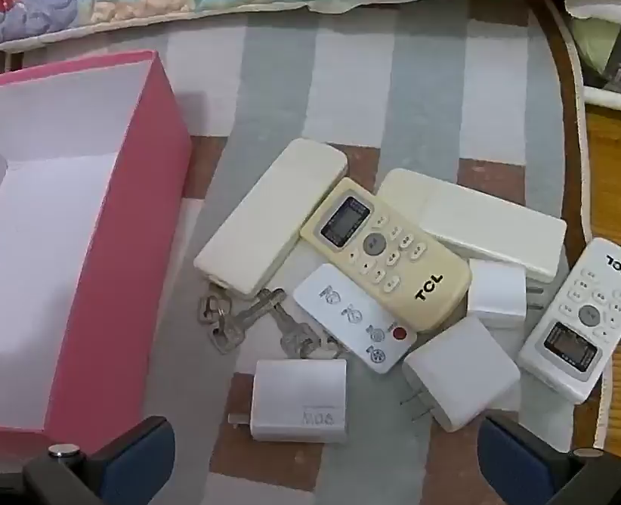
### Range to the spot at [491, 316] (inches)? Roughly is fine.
It's roughly 14 inches from the lens.

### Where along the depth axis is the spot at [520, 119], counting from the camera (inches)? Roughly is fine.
Looks like 17 inches.

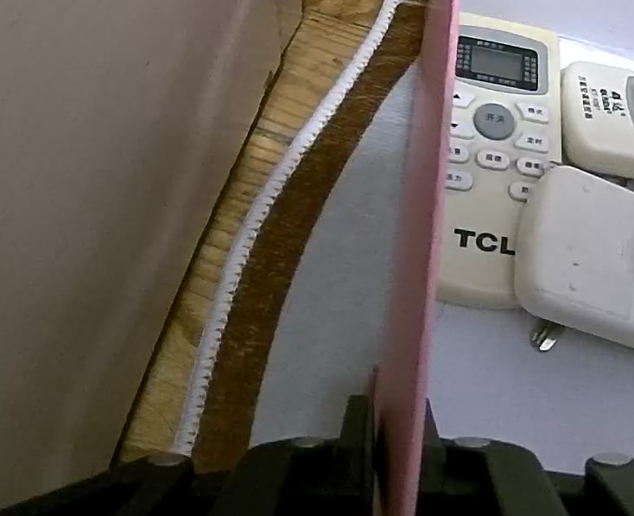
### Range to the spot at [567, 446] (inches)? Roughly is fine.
It's roughly 8 inches from the lens.

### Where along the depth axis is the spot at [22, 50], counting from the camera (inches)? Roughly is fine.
Looks like 4 inches.

